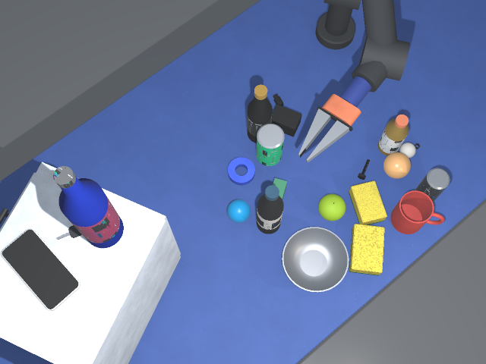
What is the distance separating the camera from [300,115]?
5.323 ft

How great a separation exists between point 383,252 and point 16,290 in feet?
2.770

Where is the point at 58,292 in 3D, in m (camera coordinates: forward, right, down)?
(1.197, -0.345, 0.207)

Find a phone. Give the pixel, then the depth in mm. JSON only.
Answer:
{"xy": [41, 269], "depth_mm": 1212}

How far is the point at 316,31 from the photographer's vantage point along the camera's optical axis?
1.743 m

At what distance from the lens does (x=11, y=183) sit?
5.294 feet

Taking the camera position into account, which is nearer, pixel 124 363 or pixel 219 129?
pixel 124 363

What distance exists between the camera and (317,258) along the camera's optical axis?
154.2 cm

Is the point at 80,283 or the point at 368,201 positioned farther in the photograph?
the point at 368,201

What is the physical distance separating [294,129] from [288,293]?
16.17 inches

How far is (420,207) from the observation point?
61.60 inches

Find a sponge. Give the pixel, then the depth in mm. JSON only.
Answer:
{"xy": [367, 249], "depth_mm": 1515}

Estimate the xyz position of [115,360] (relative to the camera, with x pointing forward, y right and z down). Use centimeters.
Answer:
(132.3, -26.5, 37.1)

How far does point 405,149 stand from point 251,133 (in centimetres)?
38.9

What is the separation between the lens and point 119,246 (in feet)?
4.056

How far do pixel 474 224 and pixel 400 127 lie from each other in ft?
3.487

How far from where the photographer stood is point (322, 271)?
1531mm

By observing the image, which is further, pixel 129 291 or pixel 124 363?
pixel 124 363

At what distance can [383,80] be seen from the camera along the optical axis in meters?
1.322
